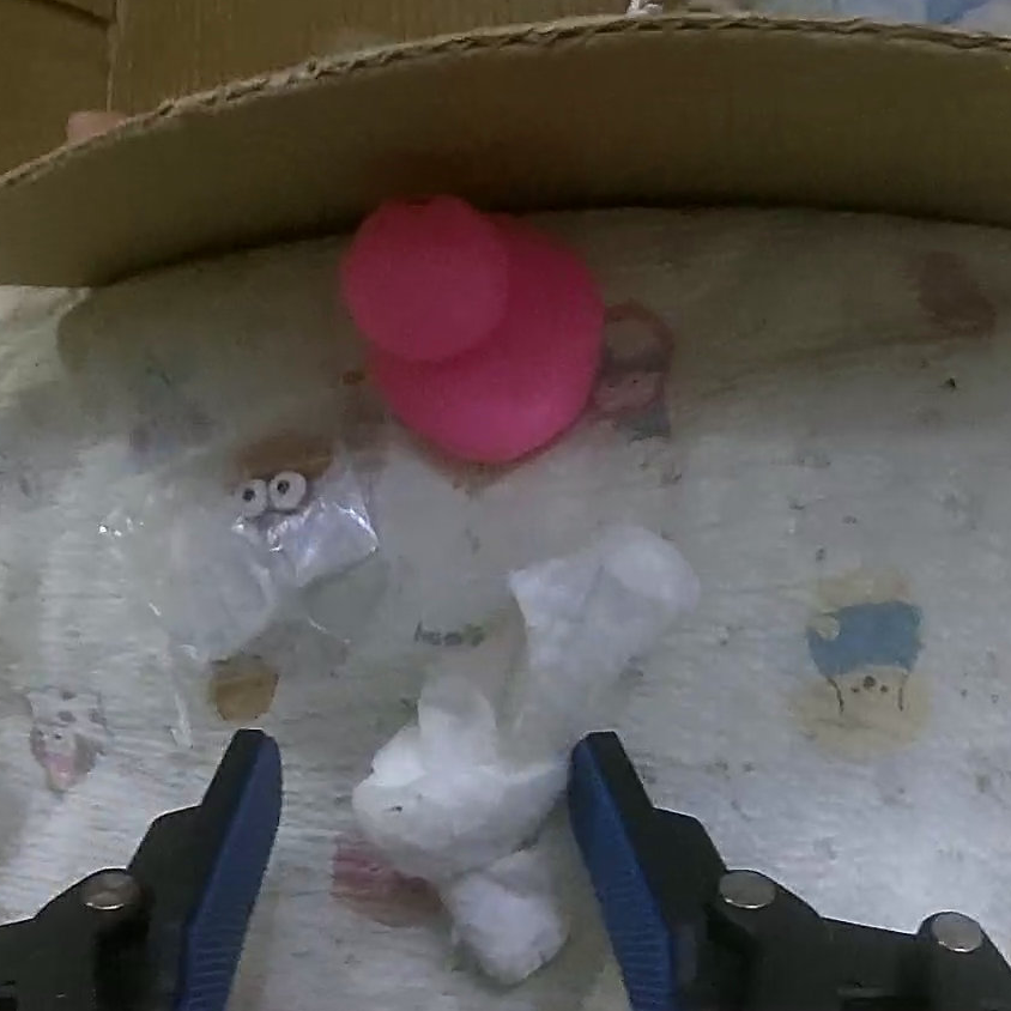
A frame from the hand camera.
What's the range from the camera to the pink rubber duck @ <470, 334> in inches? 4.4
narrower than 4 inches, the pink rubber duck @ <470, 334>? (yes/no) Yes
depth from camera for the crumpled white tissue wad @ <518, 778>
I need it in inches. 4.4
